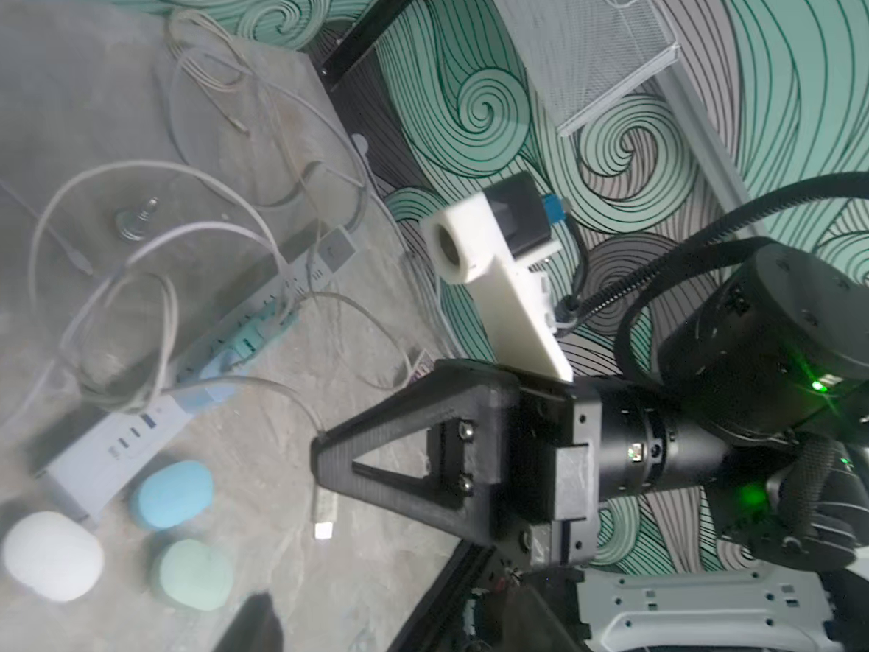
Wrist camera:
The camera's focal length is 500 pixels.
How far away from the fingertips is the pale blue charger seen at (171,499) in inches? Around 13.0 in
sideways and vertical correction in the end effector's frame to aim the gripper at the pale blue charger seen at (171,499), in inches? Left 6.5 in, then down 7.5 in
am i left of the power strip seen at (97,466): No
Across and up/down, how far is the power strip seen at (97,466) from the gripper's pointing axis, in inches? Left 7.9 in, then down 5.7 in
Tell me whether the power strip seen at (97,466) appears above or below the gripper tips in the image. Above
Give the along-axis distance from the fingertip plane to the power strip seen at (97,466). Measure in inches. Around 7.9 in
